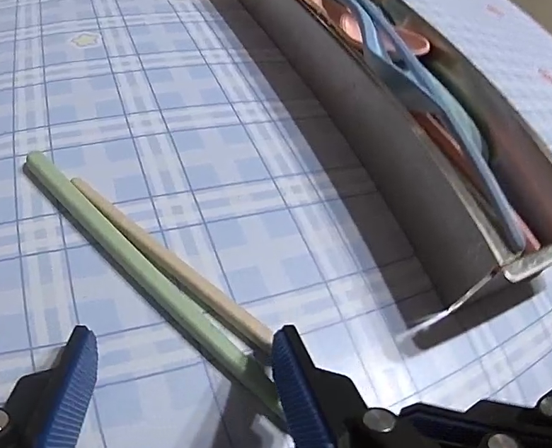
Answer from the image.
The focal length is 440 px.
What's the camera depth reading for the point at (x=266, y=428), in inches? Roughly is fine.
5
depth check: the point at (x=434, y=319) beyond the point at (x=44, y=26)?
Nope
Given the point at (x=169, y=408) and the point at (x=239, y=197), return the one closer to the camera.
point at (x=169, y=408)
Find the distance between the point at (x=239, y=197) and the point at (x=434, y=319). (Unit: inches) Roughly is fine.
4
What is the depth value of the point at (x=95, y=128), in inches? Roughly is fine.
7
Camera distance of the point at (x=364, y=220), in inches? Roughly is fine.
7
